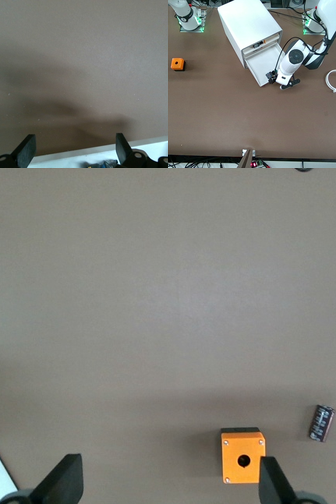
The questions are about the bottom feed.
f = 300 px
Measure the gap from the fingertips to the orange box seen at (242, 456). In cm, please. Roughly is fine. Return JSON.
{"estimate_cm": 39}
